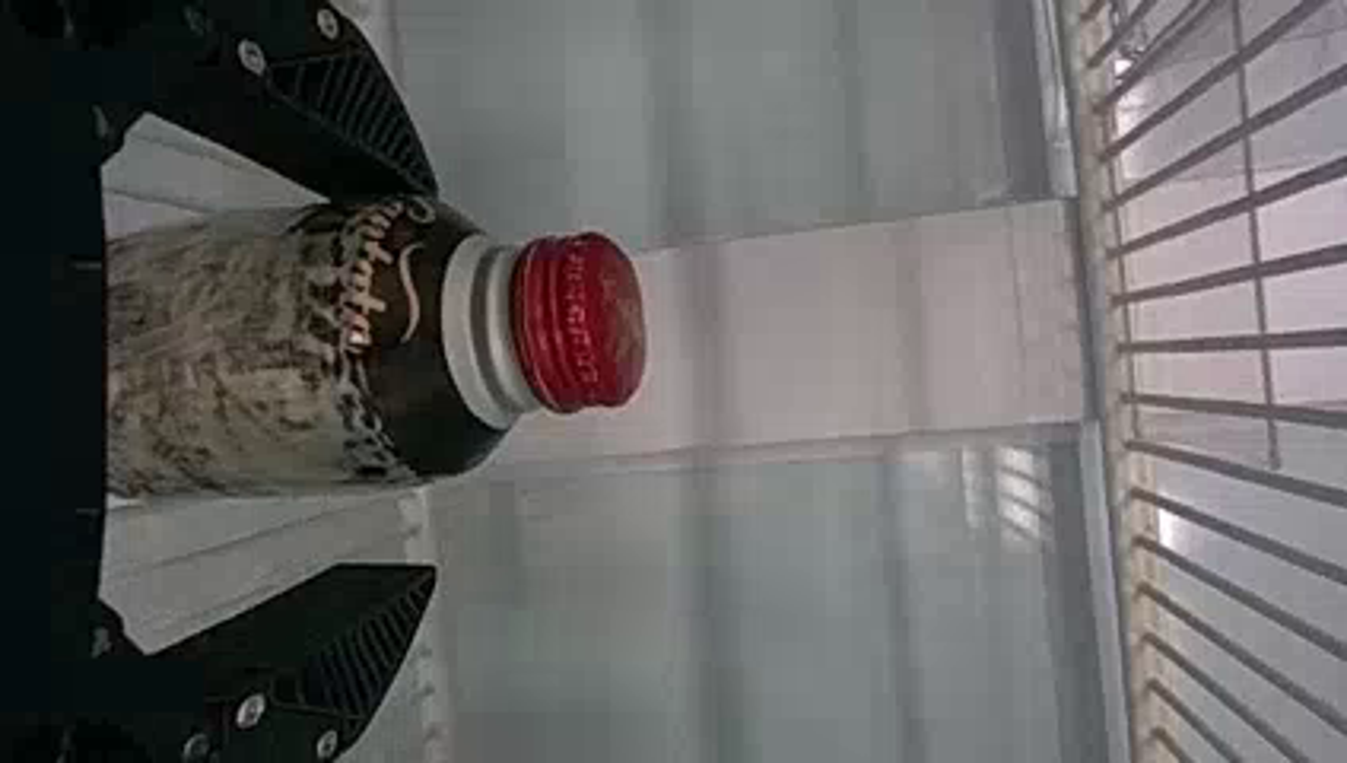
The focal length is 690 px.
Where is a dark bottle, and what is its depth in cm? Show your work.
Location: (338, 338)
Edge pixels: (357, 204), (384, 486)
Apparent size = sqrt((384 - 357)**2 + (486 - 204)**2) = 283 px
Actual size ~ 5.7 cm
Distance from the camera = focal length * actual size / apparent size = 690 * 5.7 / 283 = 13.9 cm
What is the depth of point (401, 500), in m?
0.293
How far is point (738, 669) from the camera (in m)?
0.300
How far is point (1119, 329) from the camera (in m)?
0.234
